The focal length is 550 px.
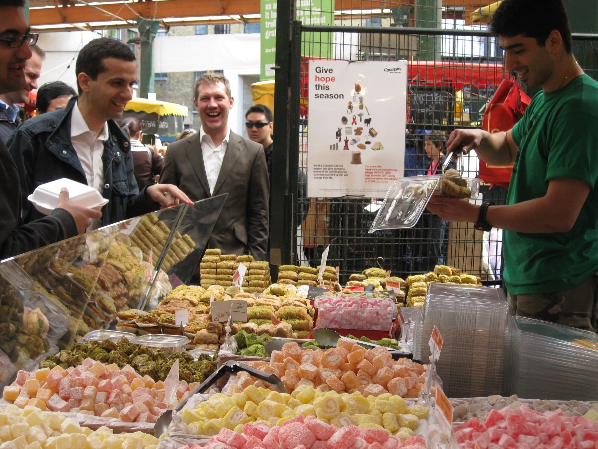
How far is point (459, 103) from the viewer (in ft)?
13.7

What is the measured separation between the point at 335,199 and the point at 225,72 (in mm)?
13568

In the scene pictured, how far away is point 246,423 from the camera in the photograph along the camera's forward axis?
1423mm

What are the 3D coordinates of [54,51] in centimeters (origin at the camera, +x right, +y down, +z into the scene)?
(-644, -454, 1441)

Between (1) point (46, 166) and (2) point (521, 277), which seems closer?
(2) point (521, 277)

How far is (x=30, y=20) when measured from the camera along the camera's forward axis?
11796mm

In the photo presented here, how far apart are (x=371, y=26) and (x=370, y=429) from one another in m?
3.34

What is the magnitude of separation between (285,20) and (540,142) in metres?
2.30

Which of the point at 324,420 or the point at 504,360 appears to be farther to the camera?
the point at 504,360

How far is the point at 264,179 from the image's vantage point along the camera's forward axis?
4261 millimetres

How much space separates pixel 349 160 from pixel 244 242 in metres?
1.01

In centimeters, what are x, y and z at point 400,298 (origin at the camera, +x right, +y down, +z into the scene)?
(66, 48, 355)

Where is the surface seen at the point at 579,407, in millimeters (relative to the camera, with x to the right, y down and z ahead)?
(829, 538, 1626)

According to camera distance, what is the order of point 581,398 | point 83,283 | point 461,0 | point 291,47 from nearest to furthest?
1. point 581,398
2. point 83,283
3. point 291,47
4. point 461,0

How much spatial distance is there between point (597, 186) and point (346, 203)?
201cm

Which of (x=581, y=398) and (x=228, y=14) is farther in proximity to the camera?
(x=228, y=14)

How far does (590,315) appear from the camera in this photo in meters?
2.26

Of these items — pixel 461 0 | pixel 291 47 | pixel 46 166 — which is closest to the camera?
pixel 46 166

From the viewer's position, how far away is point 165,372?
2.03 metres

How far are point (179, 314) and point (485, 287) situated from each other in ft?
4.51

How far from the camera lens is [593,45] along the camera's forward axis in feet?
13.0

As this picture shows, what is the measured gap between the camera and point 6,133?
11.5 ft

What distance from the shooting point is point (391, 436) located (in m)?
1.32
